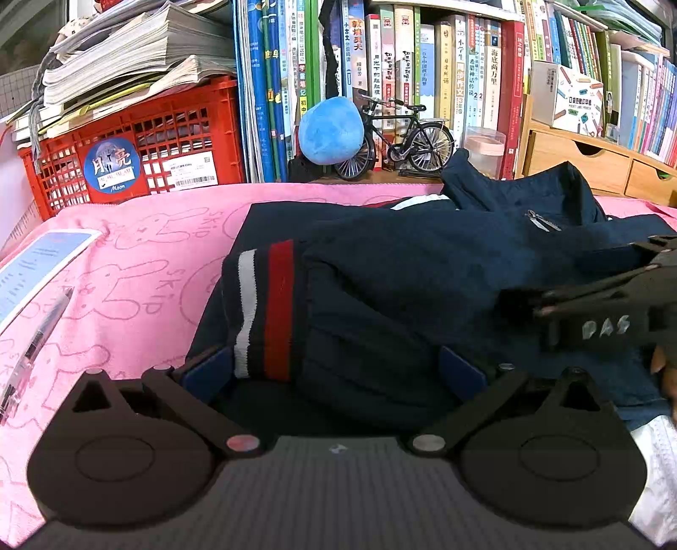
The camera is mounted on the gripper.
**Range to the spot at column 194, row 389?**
Its depth is about 9.3 centimetres.

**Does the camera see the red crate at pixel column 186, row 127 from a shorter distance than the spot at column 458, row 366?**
No.

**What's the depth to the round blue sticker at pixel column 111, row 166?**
I'd estimate 31.5 centimetres.

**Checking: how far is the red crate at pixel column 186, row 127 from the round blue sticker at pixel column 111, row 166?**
roughly 12.6 centimetres

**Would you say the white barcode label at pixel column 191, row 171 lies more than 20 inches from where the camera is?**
No.

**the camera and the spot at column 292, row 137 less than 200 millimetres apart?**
No.

